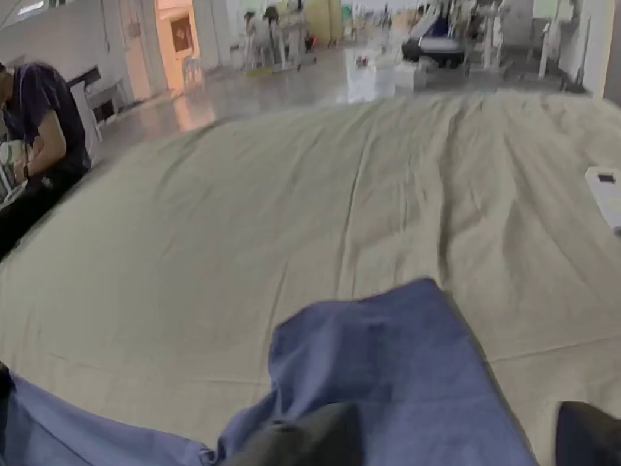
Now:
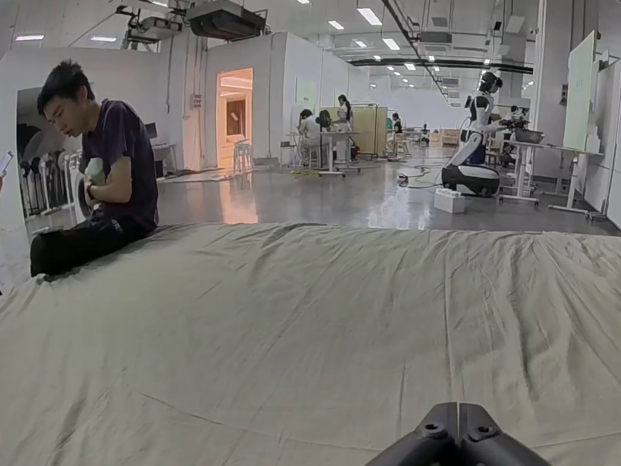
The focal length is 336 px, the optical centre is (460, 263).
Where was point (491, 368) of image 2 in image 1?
[396, 253]
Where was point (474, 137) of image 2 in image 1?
[433, 8]
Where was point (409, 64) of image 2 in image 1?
out of view
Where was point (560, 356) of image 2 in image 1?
[495, 232]
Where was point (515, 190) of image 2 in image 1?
[483, 61]
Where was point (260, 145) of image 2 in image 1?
[209, 55]
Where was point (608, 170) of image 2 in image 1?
[582, 38]
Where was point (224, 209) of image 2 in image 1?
[182, 127]
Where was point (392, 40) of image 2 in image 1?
out of view
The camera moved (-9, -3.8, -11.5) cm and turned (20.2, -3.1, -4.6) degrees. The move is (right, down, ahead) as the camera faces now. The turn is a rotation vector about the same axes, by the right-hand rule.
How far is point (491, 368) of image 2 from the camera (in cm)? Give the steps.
Same point in image 1: (396, 253)
Lens distortion: small
With the camera's turn undone = (396, 253) rotated by (-20.2, 3.1, 4.6) degrees = (408, 370)
Shift in x = 408 - 491 = -83 px
Pixels from centre = 408 - 460 = -52 px
Depth = (focal length * move right - pixels from centre * move ahead) / shift = (336 * (-9) - (-52) * (-11.5)) / (-83) = (-3024 - 598) / (-83) = -3622 / (-83) = 43.6 cm
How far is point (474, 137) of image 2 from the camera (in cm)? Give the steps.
Same point in image 1: (433, 8)
Lens distortion: too large to triangulate
Depth ≈ 385.1 cm
